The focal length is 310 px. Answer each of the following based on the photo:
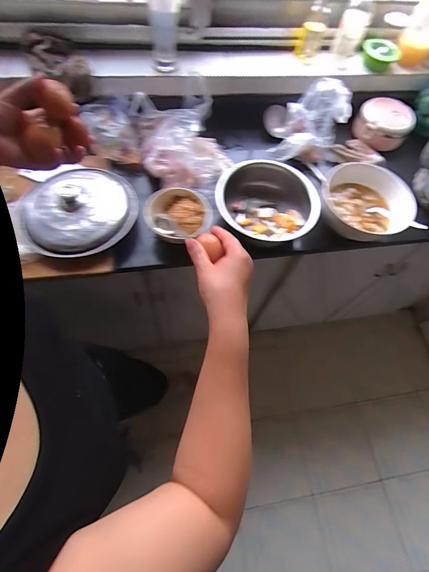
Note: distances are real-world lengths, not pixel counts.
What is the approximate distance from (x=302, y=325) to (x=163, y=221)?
37.72 inches

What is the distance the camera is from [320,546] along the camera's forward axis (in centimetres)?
113.7

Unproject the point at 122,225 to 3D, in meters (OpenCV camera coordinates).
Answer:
(-0.196, -0.129, 0.667)

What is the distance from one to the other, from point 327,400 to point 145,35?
4.639ft

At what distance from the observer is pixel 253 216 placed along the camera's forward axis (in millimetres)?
748

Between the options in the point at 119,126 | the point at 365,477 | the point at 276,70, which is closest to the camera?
the point at 119,126

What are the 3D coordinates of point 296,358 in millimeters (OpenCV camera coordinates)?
(368, 326, 1402)

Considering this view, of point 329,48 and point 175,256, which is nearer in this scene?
point 175,256

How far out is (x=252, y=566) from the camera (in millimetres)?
1121

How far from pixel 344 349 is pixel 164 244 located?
1081mm

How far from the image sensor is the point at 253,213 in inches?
29.68

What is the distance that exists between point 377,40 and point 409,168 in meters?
0.361

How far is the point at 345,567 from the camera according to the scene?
3.575 feet

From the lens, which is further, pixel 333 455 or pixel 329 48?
pixel 333 455

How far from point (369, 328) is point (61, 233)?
4.485ft

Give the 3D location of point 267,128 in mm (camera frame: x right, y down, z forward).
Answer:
(147, -442, 875)

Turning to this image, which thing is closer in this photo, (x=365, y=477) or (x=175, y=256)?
(x=175, y=256)

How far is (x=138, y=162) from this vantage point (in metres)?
0.794

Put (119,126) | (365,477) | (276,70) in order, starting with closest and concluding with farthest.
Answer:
(119,126), (276,70), (365,477)

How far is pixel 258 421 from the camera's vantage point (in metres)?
1.310

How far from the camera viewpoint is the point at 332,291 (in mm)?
1112

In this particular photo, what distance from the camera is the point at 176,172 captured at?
0.745m

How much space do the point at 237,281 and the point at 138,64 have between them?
73.3 cm
